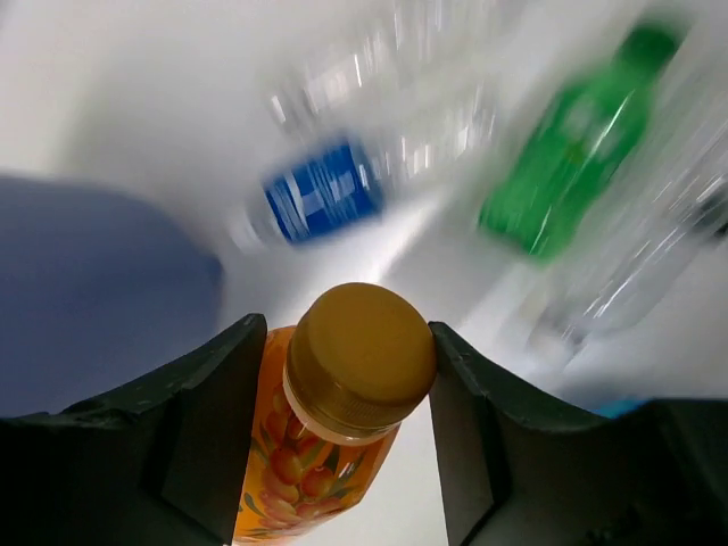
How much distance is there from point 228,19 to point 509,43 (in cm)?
22.0

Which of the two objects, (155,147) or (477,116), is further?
(155,147)

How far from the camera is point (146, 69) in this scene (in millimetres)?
381

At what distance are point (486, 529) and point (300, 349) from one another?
63 millimetres

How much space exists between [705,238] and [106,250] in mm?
386

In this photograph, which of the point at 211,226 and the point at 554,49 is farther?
the point at 211,226

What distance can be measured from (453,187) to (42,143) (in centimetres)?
38.9

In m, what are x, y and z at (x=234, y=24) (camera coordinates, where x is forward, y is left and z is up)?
(0.355, 0.104, 0.203)

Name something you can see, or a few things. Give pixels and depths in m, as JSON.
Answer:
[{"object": "short orange bottle", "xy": [314, 466], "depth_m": 0.135}]

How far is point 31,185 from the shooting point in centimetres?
25.5

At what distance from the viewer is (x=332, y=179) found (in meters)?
0.30

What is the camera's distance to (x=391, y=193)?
345 mm

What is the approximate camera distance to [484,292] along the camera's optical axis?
0.34 metres

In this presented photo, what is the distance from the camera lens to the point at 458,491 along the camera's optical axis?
9.6 cm

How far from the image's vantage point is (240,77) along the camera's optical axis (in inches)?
14.20

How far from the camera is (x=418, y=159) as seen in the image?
336 mm

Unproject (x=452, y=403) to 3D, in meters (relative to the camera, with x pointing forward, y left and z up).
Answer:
(0.102, -0.020, -0.029)

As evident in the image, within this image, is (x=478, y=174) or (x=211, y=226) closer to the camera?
(x=478, y=174)
